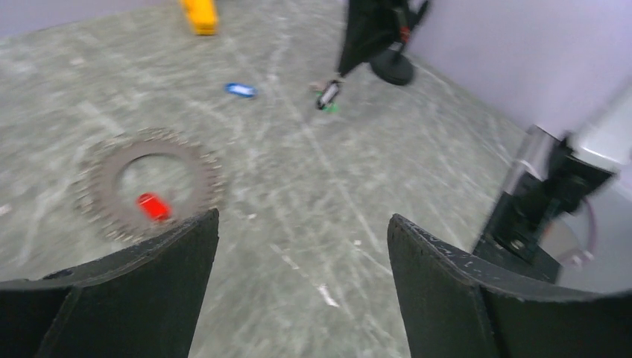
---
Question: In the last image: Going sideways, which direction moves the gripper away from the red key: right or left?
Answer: right

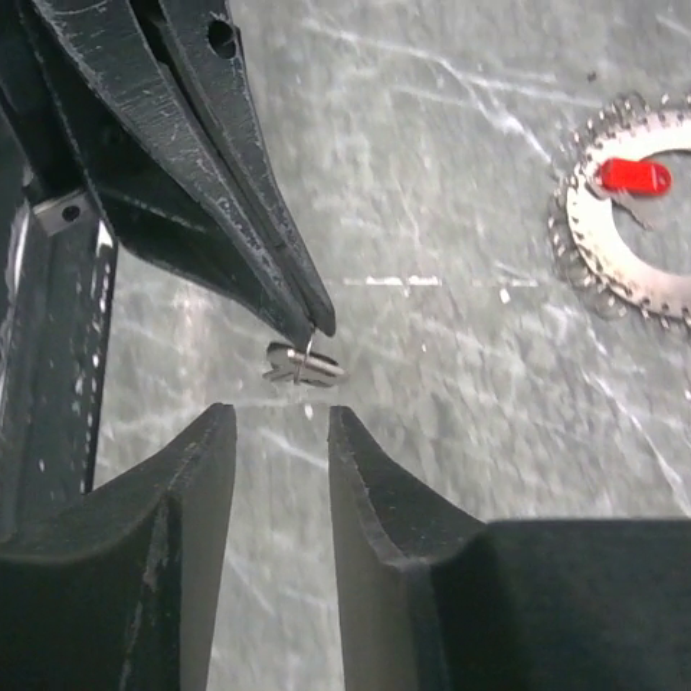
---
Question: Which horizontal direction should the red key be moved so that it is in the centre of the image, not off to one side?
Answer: left

